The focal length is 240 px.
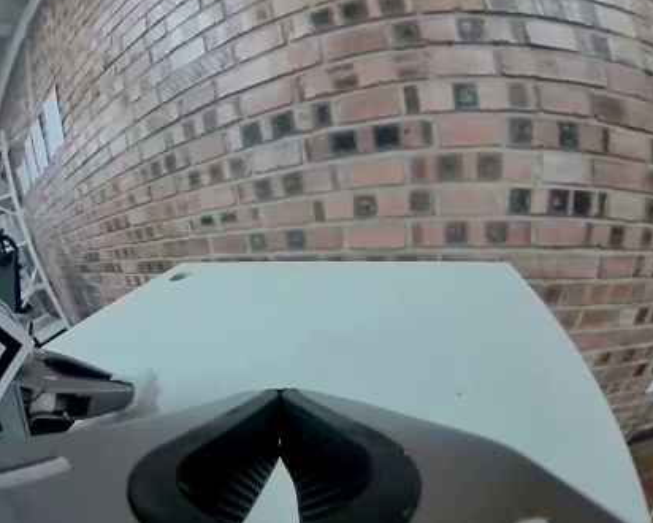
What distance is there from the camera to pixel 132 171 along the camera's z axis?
0.563 meters

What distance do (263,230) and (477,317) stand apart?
441mm

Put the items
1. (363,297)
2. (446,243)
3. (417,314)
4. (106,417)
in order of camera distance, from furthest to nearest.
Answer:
(446,243) > (363,297) > (417,314) > (106,417)

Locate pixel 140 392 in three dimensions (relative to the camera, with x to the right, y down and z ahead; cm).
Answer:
(-20.1, 14.7, 19.3)

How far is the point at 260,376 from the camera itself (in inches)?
8.88

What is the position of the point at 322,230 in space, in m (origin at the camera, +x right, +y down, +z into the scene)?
(-0.007, -0.064, 0.497)

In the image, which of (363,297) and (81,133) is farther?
(81,133)

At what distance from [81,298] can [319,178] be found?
1.717 metres

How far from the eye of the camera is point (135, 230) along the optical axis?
0.652 metres

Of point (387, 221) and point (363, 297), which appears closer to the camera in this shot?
point (363, 297)

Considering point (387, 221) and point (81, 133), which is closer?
point (387, 221)

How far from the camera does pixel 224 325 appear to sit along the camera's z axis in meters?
0.317

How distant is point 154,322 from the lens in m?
0.332

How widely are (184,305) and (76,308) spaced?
5.754ft

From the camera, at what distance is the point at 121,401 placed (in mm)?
152

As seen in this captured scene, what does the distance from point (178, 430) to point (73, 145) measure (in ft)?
4.006

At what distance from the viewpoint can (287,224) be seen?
0.511 m

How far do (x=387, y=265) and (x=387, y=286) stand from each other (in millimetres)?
84

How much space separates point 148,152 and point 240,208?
0.346 metres

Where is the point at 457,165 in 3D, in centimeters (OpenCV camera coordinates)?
(23.1, -16.5, 39.0)

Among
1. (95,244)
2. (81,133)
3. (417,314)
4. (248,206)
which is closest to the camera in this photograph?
(417,314)

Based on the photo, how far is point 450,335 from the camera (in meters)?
0.258

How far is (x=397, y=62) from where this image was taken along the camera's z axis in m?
0.346
